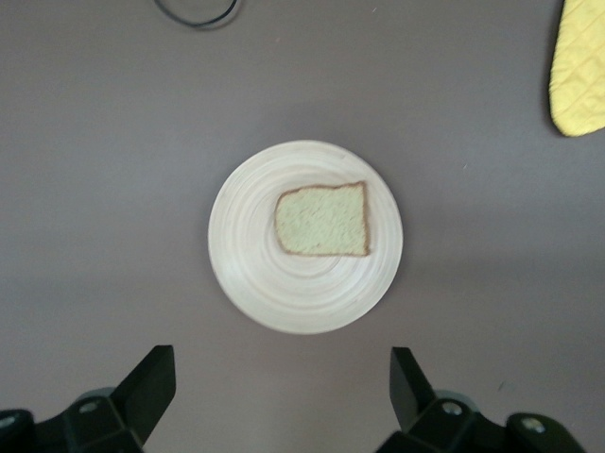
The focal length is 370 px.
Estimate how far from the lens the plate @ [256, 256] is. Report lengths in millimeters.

Around 599 millimeters.

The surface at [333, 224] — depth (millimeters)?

Close to 560 millimeters.

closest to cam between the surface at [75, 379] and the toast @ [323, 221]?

The toast @ [323, 221] is closest.

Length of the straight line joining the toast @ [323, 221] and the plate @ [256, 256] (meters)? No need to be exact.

The distance is about 0.13 meters.

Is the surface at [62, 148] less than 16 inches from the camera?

No

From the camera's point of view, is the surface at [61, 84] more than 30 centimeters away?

Yes

